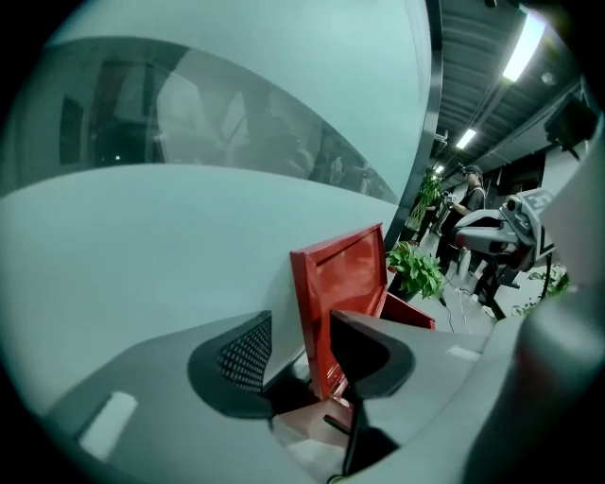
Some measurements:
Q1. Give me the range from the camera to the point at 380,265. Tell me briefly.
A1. Estimated at 38.3 centimetres.

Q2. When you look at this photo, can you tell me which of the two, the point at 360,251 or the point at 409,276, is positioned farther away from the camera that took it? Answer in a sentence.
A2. I'd go with the point at 409,276.

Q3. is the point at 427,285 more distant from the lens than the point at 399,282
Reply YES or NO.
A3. NO

